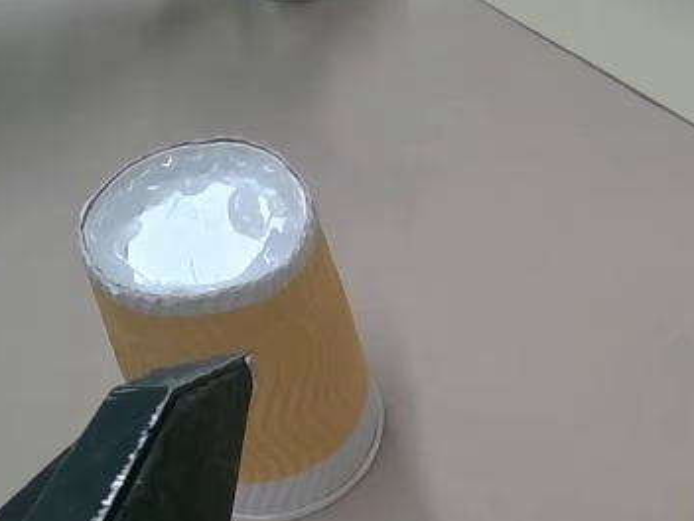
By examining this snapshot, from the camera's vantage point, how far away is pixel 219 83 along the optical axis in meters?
0.368

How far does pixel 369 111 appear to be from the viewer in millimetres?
346

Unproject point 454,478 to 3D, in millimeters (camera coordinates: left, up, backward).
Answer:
(-31, -63, -218)

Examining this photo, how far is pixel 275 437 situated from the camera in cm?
20.2

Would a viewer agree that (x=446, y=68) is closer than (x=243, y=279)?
No

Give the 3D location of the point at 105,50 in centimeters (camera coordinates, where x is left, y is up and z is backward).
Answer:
(11.3, 9.8, -39.5)

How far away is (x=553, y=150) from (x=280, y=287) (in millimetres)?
179

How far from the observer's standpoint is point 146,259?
18.1 centimetres

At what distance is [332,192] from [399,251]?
42 mm

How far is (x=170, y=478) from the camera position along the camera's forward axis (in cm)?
7.2

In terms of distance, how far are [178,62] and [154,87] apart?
0.021 m

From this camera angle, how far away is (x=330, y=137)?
0.334 meters

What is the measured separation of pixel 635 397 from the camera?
23.0 centimetres

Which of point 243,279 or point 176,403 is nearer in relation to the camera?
point 176,403

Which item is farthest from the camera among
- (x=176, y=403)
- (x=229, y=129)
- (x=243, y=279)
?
(x=229, y=129)

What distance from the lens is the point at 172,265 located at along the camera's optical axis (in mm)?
179

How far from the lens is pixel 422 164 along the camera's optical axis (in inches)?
12.50

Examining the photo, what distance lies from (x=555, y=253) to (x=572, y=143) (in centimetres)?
6.7

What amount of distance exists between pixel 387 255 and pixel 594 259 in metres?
0.074

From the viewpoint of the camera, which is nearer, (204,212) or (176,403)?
(176,403)

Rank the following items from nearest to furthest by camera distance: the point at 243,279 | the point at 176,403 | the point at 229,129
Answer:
1. the point at 176,403
2. the point at 243,279
3. the point at 229,129

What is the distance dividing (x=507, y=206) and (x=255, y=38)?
16.5 centimetres

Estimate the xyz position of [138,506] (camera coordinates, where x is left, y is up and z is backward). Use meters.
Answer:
(0.017, -0.021, -0.066)
